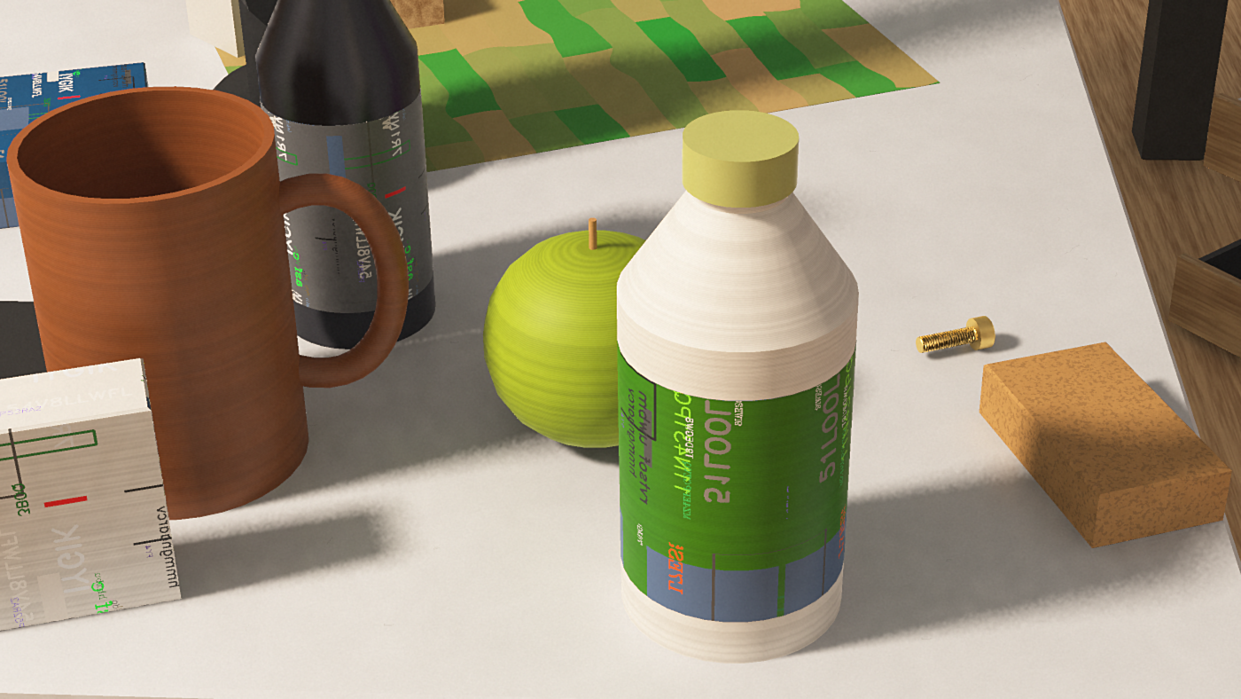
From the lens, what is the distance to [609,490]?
0.65 m

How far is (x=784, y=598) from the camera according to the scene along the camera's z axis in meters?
0.57

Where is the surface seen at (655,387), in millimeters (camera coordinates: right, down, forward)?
(9, 10, 541)

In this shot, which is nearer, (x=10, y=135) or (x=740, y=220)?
(x=740, y=220)

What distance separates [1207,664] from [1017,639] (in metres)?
0.05

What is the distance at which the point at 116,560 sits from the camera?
1.945 feet

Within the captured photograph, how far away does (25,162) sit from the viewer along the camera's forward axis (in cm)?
61.8

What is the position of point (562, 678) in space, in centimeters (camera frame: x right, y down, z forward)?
(-1.6, 9.2, 57.5)

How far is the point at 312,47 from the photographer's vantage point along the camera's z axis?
669 millimetres

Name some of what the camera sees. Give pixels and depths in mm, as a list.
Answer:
- mug [190,277]: 598 mm
- bottle [735,405]: 533 mm

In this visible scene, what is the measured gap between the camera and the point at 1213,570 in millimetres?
612

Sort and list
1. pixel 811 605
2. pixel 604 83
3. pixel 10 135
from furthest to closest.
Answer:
pixel 604 83 > pixel 10 135 > pixel 811 605

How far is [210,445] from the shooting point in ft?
2.06

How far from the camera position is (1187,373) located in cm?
216.5

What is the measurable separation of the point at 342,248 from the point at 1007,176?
28.4 centimetres

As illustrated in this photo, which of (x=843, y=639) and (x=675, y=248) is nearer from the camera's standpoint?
(x=675, y=248)

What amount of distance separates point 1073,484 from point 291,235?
0.28 metres

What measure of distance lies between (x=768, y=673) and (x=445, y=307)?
22.8 centimetres
